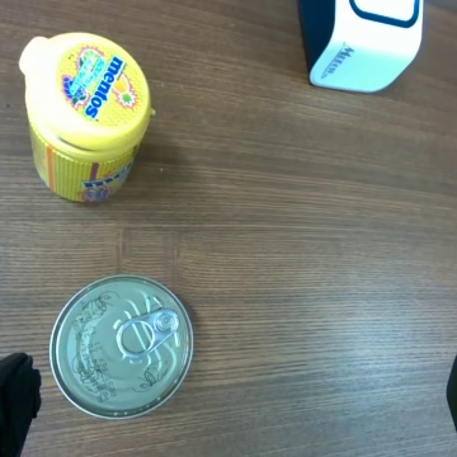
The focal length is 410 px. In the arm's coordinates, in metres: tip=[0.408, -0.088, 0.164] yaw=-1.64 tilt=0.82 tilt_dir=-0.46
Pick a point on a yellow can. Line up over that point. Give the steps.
Yellow can: at (89, 109)
Spot straight below the gripper: (141, 358)
Gap right in the picture ≈ -0.041 m
Gap up in the picture ≈ 0.103 m
Picture right, in the arm's axes = (cos(yaw), sin(yaw)) = (cos(-1.64), sin(-1.64)) = (-0.069, -0.998)
Picture up, in the arm's axes = (-sin(yaw), cos(yaw)) = (0.998, -0.069)
Move = gap right · picture right + gap up · picture up = -0.041 · (-0.069, -0.998) + 0.103 · (0.998, -0.069) = (0.106, 0.034) m
Goal = tip + move = (0.408, -0.088) + (0.106, 0.034) = (0.514, -0.054) m
Length of the move = √(0.106² + 0.034²) = 0.111 m
Lined up already (within 0.02 m)? 0.111 ≥ 0.02, so no
